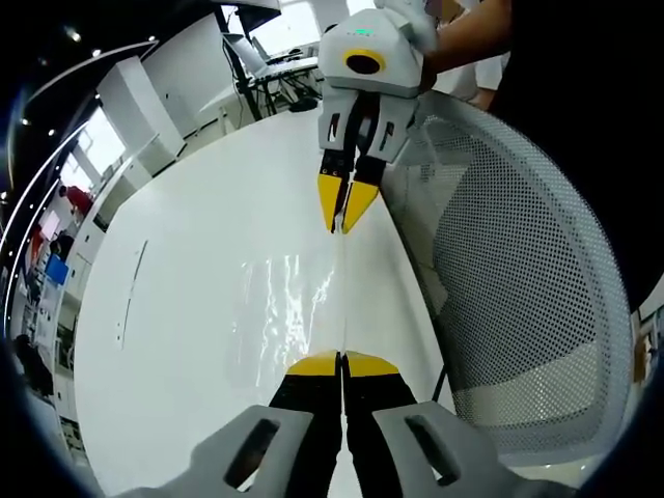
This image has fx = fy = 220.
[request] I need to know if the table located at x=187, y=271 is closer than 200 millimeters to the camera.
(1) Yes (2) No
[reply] 2
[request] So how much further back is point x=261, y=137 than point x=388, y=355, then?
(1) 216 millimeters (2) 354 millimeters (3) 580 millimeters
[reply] 2
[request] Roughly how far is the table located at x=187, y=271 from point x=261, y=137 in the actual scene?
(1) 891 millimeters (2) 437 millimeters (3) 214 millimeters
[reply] 2
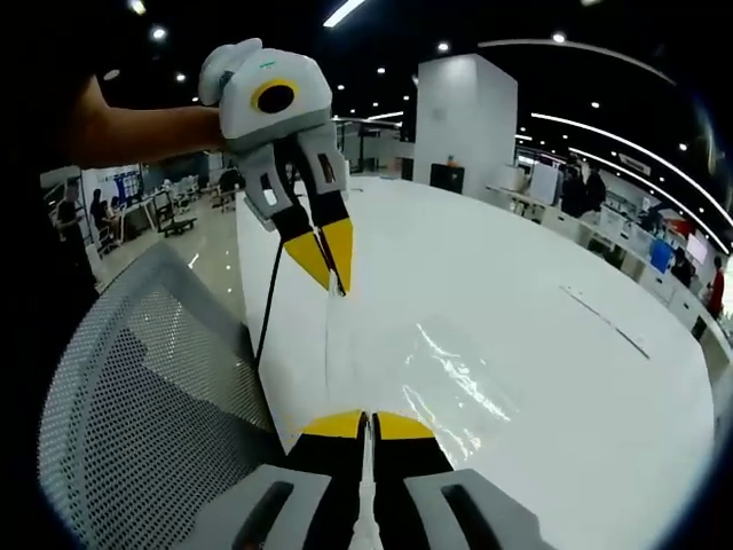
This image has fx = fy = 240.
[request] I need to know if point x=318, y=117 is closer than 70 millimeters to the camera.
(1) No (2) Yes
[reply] 1
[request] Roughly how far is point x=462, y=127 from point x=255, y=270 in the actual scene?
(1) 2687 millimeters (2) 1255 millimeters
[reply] 1
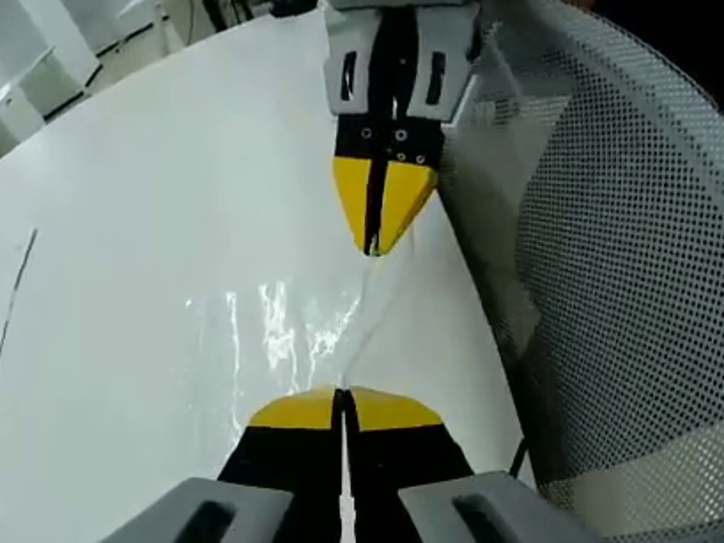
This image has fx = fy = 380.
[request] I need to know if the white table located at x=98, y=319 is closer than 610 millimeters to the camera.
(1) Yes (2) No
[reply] 1
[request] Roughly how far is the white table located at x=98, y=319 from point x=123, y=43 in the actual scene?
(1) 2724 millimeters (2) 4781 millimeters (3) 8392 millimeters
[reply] 2
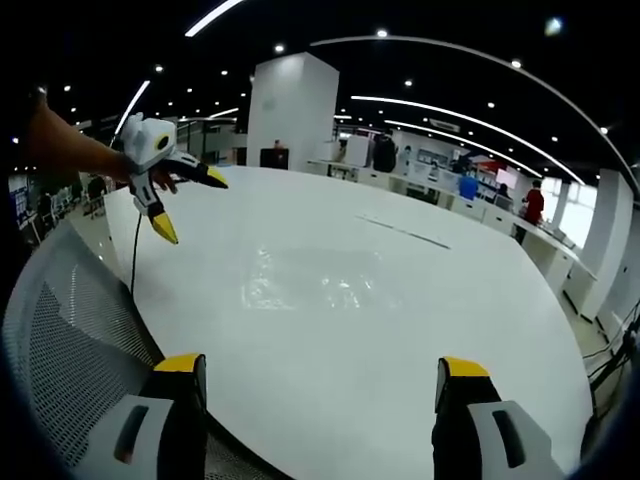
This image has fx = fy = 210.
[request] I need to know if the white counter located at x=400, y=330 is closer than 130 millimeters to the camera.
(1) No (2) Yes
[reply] 1
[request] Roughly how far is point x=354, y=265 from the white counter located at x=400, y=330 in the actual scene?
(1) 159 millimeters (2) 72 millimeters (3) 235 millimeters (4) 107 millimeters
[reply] 1
